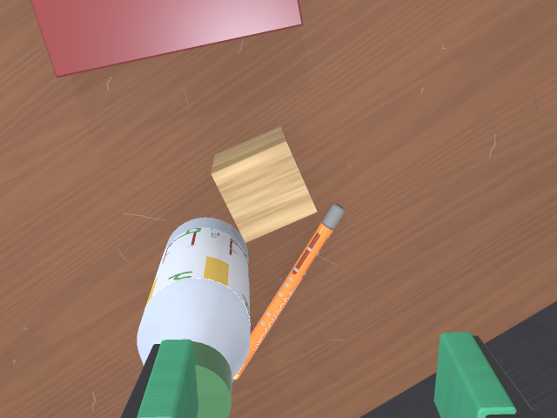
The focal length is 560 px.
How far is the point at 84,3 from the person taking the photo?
229 mm

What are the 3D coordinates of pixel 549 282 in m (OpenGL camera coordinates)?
(0.152, -0.041, -0.311)

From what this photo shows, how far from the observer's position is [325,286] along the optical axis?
0.303m

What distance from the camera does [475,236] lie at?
11.78 inches

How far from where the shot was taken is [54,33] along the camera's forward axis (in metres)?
0.232

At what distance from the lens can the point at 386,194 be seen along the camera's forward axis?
288 mm

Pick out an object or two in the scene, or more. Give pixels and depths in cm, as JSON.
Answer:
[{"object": "cube", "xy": [262, 185], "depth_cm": 24.6}, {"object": "bottle", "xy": [203, 306], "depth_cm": 20.4}, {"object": "pen", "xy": [292, 280], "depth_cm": 29.3}]

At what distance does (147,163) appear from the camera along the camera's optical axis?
27.6 centimetres

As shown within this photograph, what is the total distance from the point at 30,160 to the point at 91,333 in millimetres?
98

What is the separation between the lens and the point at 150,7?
0.231 meters

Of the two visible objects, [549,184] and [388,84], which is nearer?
[388,84]

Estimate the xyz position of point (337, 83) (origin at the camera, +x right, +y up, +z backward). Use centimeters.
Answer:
(2.8, 6.1, -26.9)

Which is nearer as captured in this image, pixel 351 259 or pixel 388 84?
pixel 388 84

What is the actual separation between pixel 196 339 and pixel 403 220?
144 millimetres

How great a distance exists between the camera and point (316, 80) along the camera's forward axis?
0.268 meters

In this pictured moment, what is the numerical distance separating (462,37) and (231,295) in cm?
16.4

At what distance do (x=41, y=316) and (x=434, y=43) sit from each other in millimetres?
245
